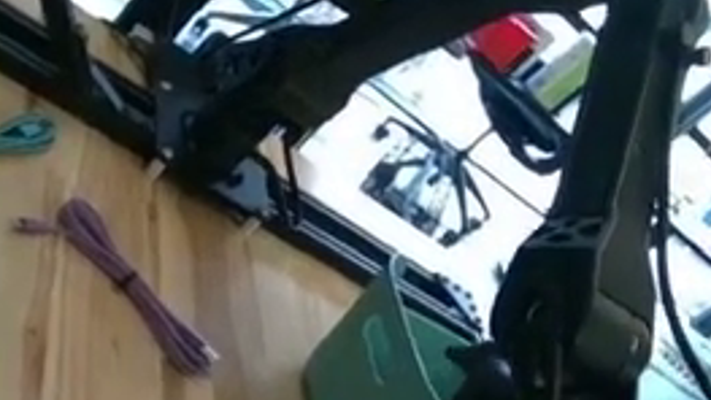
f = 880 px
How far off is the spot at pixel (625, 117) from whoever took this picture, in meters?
Around 0.489 meters.
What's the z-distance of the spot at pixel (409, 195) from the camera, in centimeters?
Around 330.3 centimeters.
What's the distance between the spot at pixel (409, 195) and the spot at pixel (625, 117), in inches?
Around 110.8 inches.
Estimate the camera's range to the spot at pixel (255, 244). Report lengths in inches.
Around 31.2 inches.
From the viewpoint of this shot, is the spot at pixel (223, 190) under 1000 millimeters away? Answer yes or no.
Yes.
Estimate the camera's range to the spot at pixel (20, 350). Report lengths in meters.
Around 0.496 meters.
